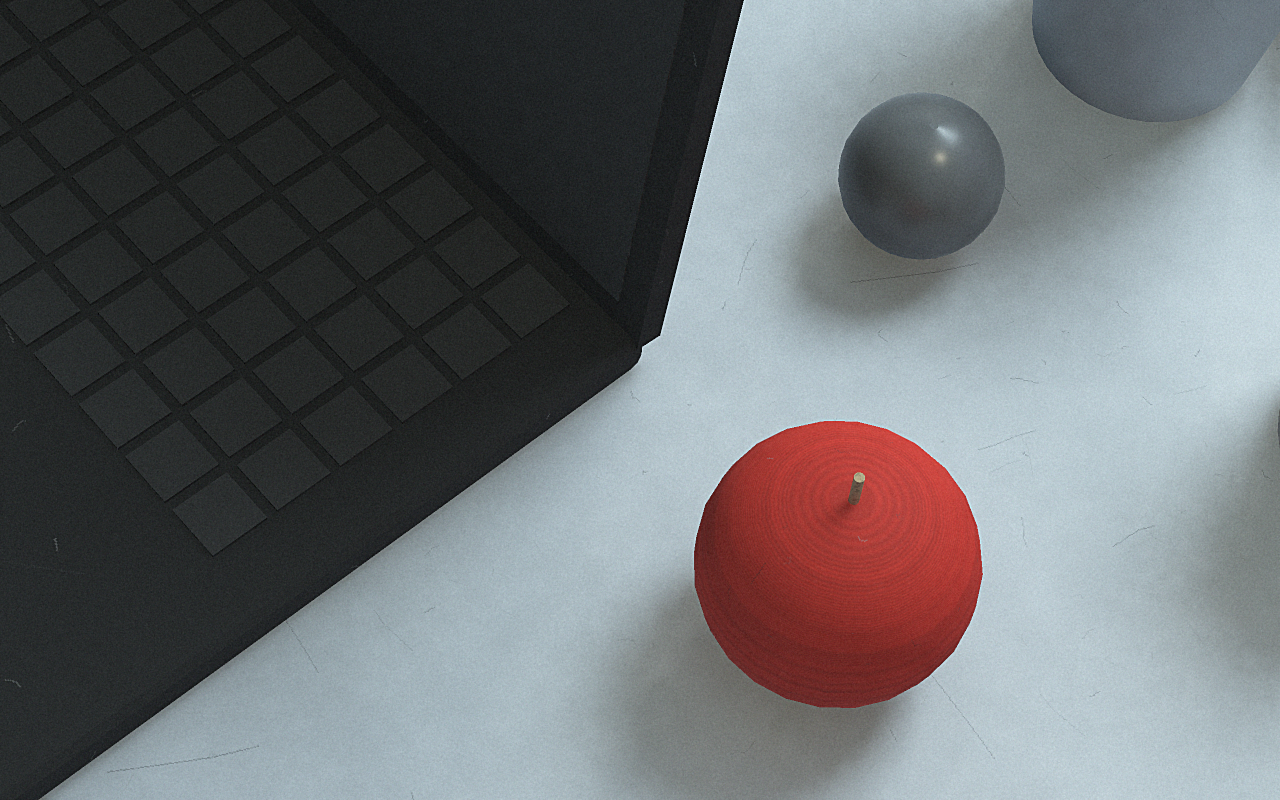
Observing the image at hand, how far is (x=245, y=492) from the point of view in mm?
617

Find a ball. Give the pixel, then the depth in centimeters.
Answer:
(921, 175), 64.3 centimeters

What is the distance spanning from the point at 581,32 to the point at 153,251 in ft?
0.434

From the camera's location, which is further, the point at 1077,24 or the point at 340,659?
the point at 1077,24

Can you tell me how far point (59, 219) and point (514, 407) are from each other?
0.127 metres

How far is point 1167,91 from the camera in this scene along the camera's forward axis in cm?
68.9

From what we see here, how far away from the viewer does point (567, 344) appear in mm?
644

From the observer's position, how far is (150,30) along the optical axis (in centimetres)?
68.6

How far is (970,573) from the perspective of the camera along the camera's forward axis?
22.79 inches

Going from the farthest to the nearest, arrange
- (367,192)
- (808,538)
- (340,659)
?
(367,192) → (340,659) → (808,538)

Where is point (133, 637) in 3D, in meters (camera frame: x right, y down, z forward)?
(-0.117, 0.055, 0.596)

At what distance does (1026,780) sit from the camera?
603 mm

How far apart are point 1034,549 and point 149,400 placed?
22.0 centimetres

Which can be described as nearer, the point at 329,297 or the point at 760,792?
the point at 760,792

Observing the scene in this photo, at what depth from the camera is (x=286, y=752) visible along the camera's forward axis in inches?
23.49

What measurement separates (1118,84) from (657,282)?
151mm

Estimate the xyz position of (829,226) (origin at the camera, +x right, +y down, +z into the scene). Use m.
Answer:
(0.050, -0.046, 0.681)

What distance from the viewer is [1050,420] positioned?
2.145 ft
